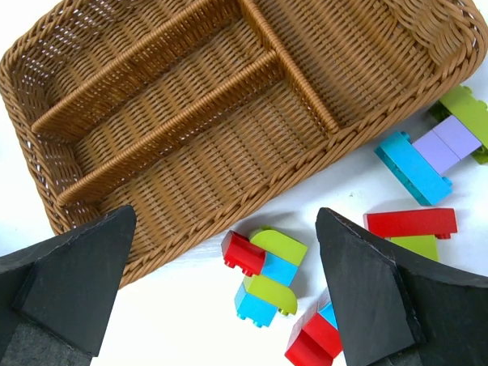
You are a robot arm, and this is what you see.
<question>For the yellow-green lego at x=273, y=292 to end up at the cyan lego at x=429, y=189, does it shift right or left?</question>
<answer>right</answer>
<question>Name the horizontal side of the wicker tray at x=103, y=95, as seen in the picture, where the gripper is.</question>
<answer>right</answer>
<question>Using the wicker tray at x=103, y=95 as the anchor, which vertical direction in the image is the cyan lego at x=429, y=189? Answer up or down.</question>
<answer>down</answer>
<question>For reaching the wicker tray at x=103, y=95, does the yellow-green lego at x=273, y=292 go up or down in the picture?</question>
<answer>up</answer>
